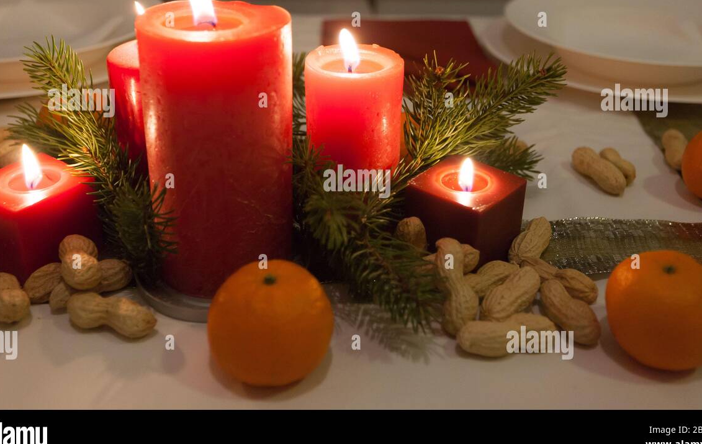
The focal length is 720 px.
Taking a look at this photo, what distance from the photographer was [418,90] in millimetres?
614

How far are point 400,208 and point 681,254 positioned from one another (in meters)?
0.22

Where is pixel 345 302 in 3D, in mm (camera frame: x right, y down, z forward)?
(-4, 60, 540)

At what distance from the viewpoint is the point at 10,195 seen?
21.0 inches

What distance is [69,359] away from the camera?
0.48 m

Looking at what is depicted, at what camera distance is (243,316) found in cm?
43

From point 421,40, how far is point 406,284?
1.93 feet

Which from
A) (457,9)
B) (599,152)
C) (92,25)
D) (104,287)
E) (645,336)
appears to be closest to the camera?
(645,336)

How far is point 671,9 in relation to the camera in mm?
1019

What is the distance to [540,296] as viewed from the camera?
54cm

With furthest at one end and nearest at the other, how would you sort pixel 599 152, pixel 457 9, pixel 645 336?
pixel 457 9
pixel 599 152
pixel 645 336

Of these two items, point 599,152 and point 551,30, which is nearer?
point 599,152

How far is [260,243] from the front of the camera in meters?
0.52

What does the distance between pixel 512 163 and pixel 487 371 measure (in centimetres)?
25

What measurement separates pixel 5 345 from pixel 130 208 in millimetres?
125

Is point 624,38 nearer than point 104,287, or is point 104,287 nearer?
point 104,287

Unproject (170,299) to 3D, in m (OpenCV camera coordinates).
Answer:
(-0.13, 0.06, 0.53)

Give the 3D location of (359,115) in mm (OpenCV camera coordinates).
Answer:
(6, -80, 539)

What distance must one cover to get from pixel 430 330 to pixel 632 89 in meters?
0.51

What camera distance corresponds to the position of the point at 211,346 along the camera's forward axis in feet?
1.48

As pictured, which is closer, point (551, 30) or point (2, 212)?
point (2, 212)

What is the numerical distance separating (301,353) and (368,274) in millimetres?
83
